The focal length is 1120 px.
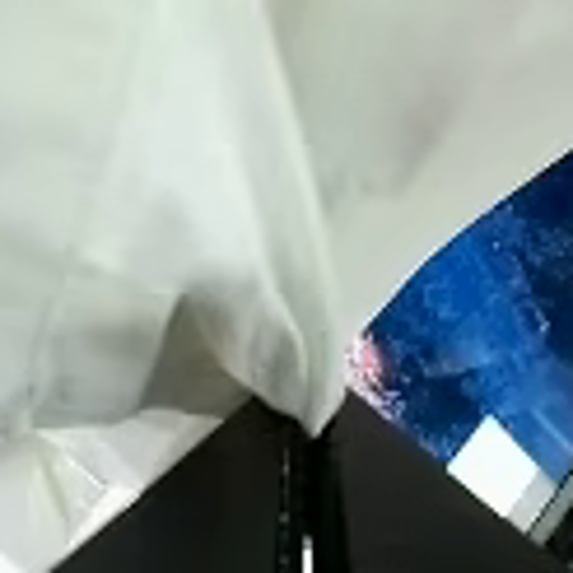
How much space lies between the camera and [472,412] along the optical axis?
0.712 meters

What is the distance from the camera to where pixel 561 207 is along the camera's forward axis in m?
0.821

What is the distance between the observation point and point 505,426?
2.360 feet

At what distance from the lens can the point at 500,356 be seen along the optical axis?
29.16 inches

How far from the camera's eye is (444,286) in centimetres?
74.0

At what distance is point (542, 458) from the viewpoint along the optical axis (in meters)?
0.722

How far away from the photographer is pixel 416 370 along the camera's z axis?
27.74 inches
